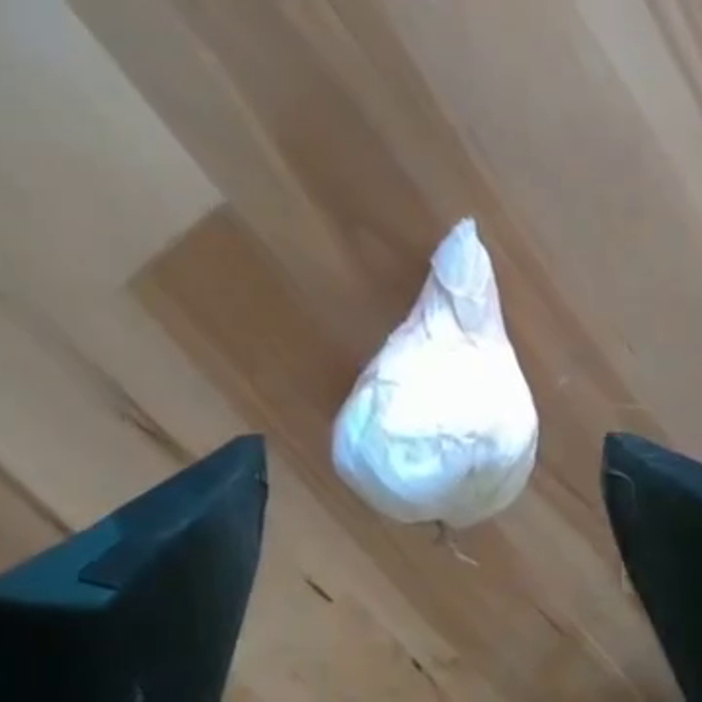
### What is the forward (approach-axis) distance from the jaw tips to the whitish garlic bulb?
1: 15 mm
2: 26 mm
1: 15 mm

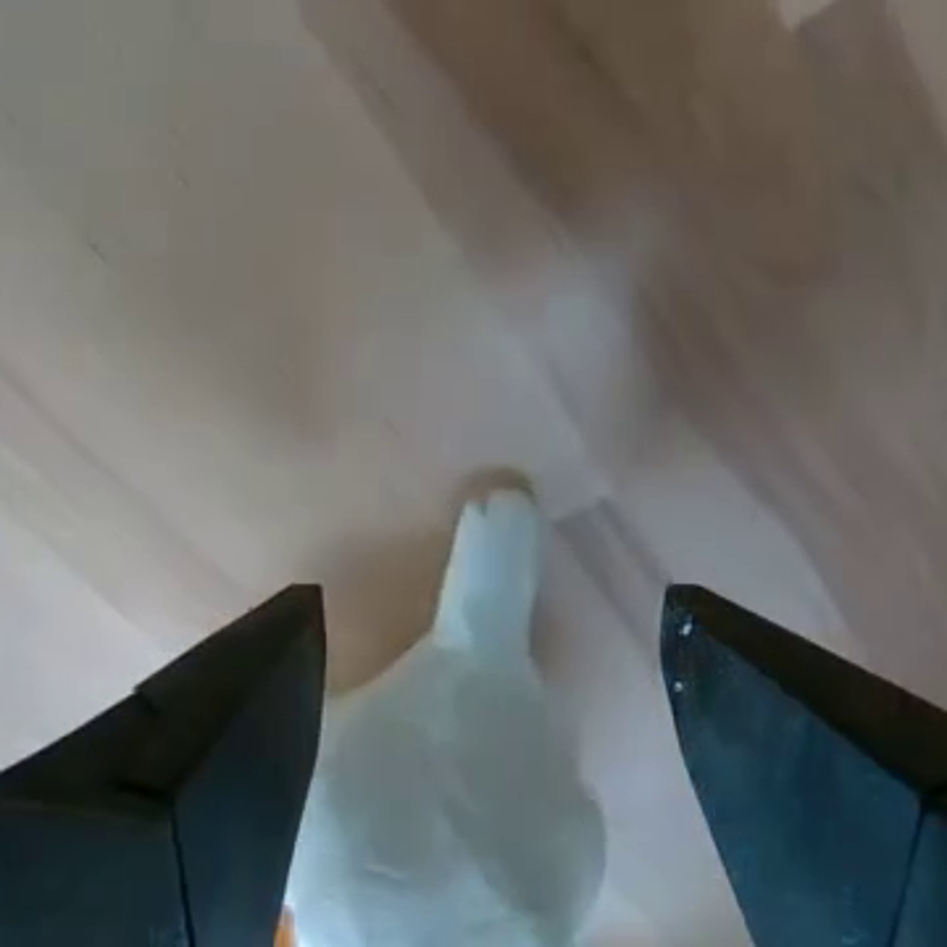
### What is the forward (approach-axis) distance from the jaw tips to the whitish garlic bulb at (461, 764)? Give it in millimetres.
12 mm.

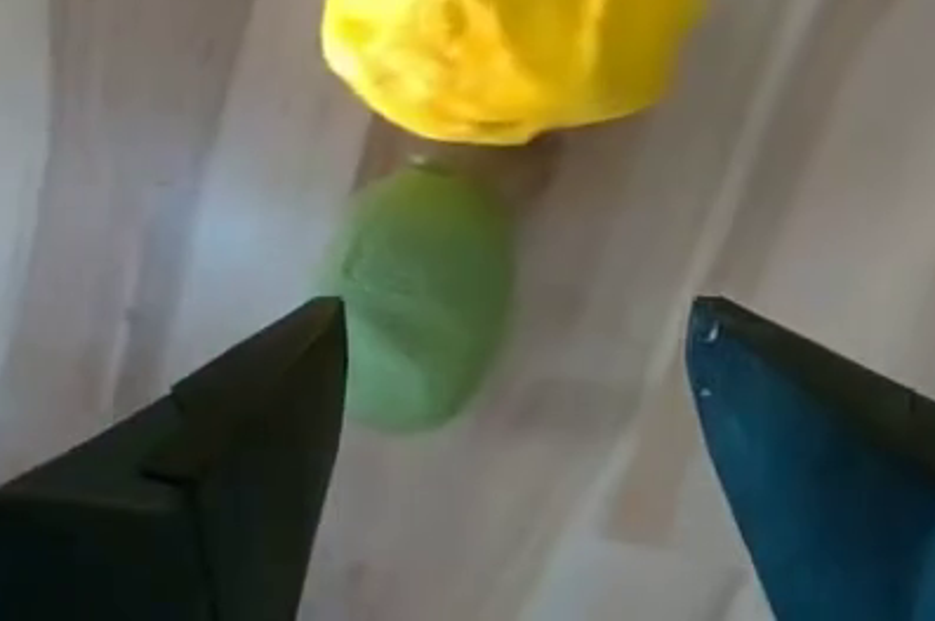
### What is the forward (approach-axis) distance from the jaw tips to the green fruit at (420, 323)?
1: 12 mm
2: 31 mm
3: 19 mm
2: 31 mm

